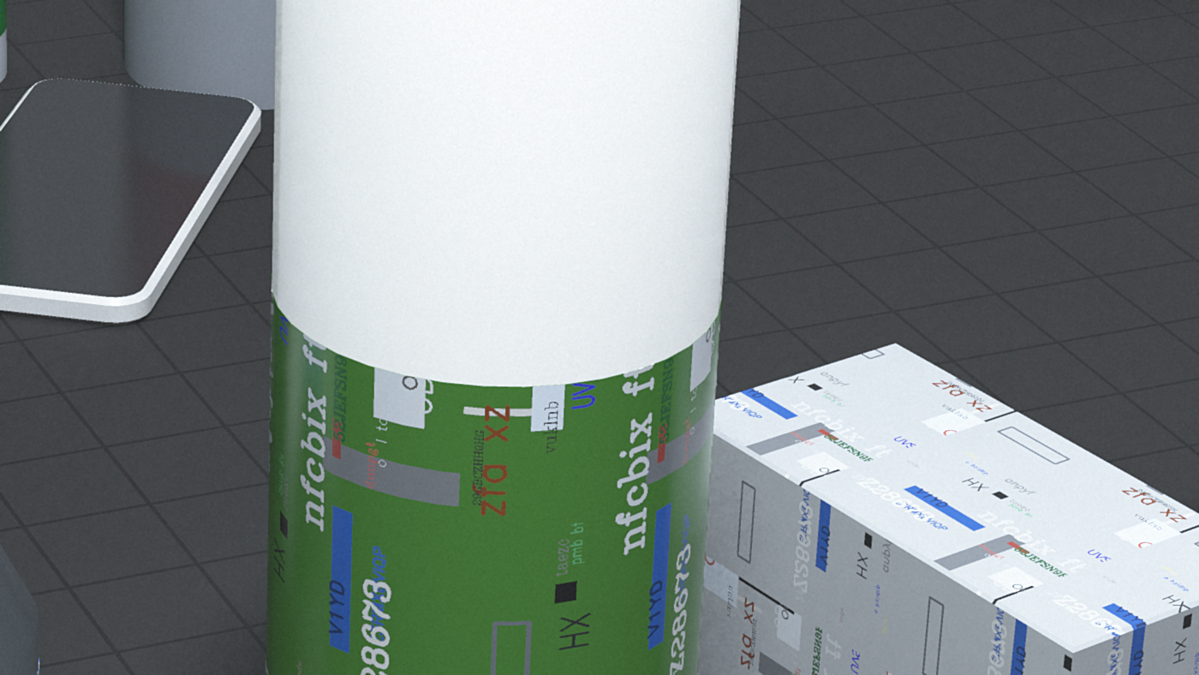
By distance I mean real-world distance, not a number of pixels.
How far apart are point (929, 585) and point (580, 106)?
186 millimetres

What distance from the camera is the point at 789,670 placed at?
0.984 metres

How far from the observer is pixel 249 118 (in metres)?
1.298

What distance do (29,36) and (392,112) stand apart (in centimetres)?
59.0

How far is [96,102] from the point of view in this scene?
1.303m

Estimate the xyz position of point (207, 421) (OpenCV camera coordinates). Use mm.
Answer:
(-102, 22, 1137)

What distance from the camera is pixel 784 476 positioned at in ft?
3.177

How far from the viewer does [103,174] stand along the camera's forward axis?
4.121ft

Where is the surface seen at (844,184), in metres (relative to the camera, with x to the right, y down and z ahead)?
(0.072, -0.045, 1.294)

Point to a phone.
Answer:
(109, 193)

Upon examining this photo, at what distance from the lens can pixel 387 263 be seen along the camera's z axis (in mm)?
811

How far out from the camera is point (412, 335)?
0.815 meters

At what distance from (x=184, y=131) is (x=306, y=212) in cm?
47.0

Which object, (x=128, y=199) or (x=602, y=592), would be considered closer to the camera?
(x=602, y=592)

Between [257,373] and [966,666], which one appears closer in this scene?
[966,666]

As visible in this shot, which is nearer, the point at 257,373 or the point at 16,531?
the point at 16,531

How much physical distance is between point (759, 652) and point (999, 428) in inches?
2.93

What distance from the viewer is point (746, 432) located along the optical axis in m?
0.985
